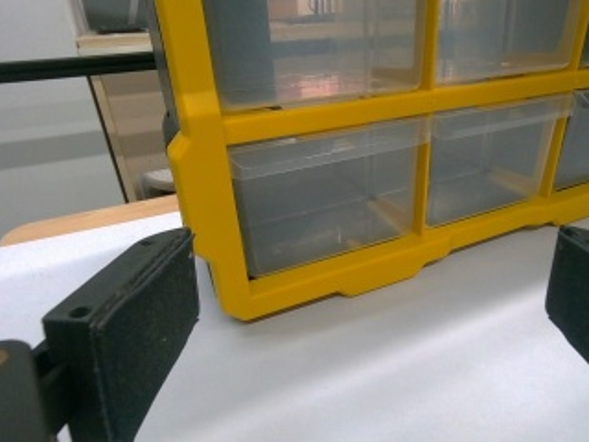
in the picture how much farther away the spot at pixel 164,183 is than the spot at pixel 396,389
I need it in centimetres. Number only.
115.9

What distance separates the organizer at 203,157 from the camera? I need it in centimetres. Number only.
18.3

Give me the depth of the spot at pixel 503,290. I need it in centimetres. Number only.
24.7

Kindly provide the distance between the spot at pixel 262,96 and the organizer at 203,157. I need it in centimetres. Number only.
4.2

